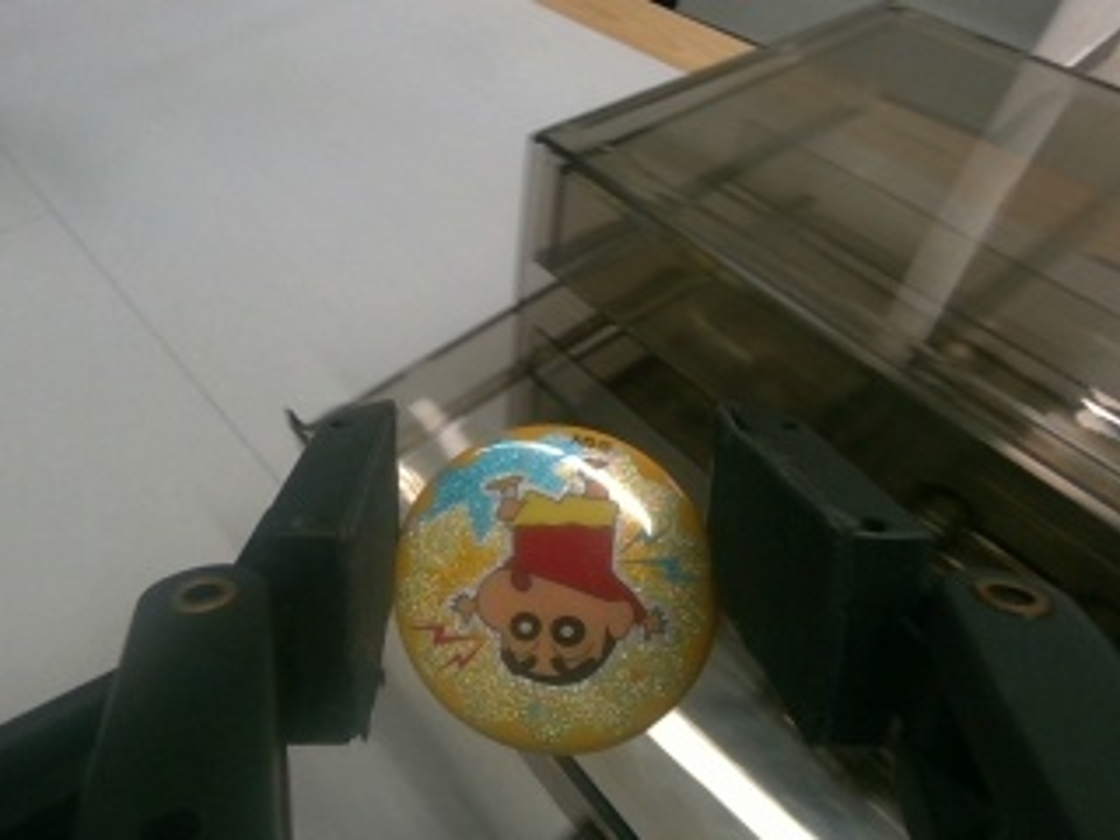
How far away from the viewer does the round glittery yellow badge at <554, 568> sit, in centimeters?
~8.3cm
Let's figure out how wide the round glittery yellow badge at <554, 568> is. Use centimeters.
~3.5cm
